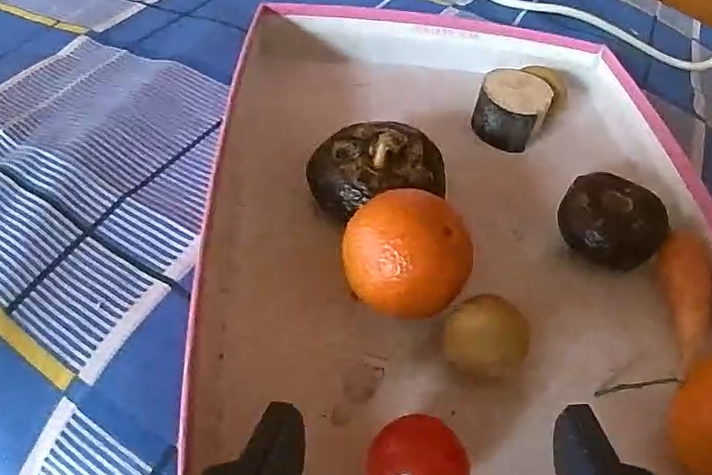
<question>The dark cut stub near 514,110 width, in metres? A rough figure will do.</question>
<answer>About 0.03 m.</answer>
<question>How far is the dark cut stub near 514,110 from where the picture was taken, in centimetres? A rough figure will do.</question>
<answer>Somewhere near 23 cm.</answer>
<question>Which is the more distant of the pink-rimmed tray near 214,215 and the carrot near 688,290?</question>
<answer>My answer is the carrot.</answer>
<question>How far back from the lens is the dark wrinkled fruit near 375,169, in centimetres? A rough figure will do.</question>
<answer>Somewhere near 18 cm.</answer>
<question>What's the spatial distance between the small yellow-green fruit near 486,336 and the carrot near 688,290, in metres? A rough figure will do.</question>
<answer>Best guess: 0.09 m.</answer>
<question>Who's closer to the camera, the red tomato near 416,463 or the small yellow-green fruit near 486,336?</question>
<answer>The red tomato is closer.</answer>
